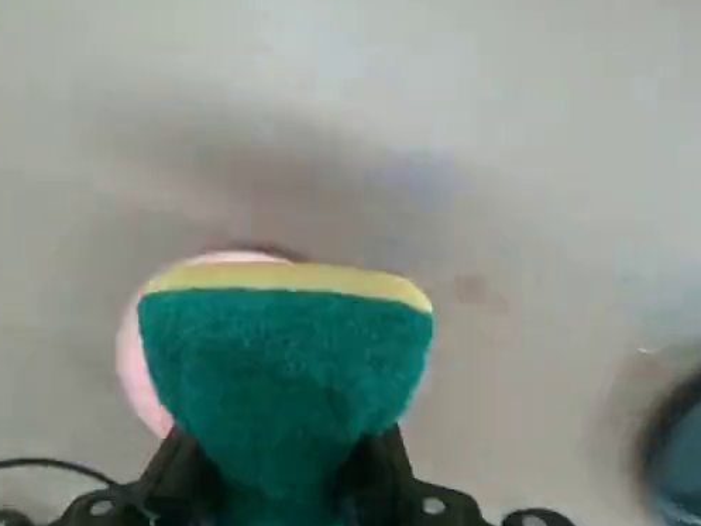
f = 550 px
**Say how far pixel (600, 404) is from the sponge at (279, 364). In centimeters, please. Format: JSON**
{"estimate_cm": 34.3}

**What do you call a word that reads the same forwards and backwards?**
It is called a palindrome.

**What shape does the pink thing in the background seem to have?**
It looks round, though much of it is hidden.

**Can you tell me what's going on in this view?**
A dark gripper is holding up a green and yellow sponge in front of a pale, blurry surface. Something pink and rounded is partly hidden behind the sponge, and a dark-rimmed object with a bluish inside is cut off at the right edge.

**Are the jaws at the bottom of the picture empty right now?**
No, they are gripping something green and yellow.

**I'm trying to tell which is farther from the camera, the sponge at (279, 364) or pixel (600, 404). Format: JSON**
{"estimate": "pixel (600, 404)"}

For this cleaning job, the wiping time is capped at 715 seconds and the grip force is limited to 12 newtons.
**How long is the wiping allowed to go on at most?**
715 seconds

